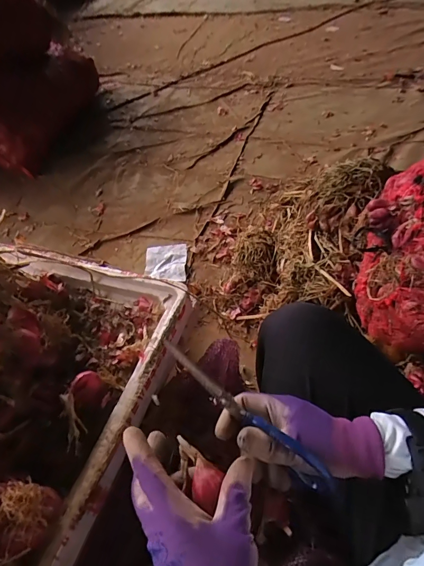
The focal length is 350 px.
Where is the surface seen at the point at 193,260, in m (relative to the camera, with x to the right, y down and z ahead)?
(-0.056, -0.069, 1.095)

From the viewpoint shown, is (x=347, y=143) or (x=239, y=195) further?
(x=347, y=143)

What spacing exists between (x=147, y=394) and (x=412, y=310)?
1.536 feet

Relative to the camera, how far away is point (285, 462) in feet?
1.030

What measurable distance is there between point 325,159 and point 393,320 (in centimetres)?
106.3

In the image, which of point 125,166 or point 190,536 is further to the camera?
point 125,166

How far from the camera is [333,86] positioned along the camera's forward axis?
2085mm

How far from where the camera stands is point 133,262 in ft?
3.590

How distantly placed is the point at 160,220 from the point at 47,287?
708 millimetres

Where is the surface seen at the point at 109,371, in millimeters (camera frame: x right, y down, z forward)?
(-136, 117, 470)

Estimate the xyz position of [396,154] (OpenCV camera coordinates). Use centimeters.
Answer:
(78.1, -54.6, 150.2)

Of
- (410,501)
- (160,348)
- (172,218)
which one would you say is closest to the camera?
(410,501)

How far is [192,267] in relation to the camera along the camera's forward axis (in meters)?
1.083

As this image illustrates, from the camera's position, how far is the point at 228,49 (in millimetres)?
2453

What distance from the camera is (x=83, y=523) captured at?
0.356m

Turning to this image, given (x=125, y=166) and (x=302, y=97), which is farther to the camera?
(x=302, y=97)

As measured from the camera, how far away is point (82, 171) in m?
1.454

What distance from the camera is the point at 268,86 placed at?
6.565 ft

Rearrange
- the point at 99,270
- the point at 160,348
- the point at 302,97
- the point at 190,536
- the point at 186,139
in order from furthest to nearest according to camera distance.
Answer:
the point at 302,97 > the point at 186,139 > the point at 99,270 > the point at 160,348 > the point at 190,536

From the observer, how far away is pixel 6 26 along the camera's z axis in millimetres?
1421

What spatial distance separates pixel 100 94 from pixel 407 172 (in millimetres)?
1608

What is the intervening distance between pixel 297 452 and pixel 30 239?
1.153m

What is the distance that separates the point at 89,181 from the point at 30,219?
0.895ft
